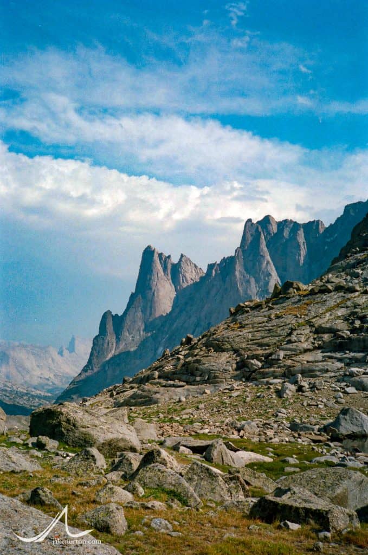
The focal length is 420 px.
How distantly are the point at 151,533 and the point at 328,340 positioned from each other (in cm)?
4740

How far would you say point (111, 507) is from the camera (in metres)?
13.7

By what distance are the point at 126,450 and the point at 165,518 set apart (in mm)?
12148

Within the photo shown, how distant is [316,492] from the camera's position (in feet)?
57.2

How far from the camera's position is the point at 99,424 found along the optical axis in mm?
26938

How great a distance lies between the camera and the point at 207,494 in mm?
18062

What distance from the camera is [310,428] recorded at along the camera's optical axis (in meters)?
34.1

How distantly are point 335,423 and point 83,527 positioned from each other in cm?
2454

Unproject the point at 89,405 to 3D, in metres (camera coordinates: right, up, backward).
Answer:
(-13.92, -18.73, -61.31)

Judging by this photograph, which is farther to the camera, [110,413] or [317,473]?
[110,413]

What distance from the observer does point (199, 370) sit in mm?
59000

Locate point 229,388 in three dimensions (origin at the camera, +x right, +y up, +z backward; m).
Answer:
(5.57, -13.62, -51.09)

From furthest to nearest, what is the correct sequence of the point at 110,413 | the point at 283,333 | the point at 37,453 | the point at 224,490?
the point at 283,333 > the point at 110,413 > the point at 37,453 > the point at 224,490

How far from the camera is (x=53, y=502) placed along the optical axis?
1434cm

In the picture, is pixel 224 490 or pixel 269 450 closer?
pixel 224 490

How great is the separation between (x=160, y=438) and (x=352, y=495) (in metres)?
18.4

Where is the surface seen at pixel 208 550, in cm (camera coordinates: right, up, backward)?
(71, -777, -1189)

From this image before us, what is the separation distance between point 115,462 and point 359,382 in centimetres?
2929

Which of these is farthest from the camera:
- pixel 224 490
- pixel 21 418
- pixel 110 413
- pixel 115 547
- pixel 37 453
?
pixel 21 418

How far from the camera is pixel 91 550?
1141cm

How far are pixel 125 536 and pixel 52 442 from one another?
13799 millimetres

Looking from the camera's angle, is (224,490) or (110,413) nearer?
(224,490)

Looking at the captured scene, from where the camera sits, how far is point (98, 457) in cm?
2173
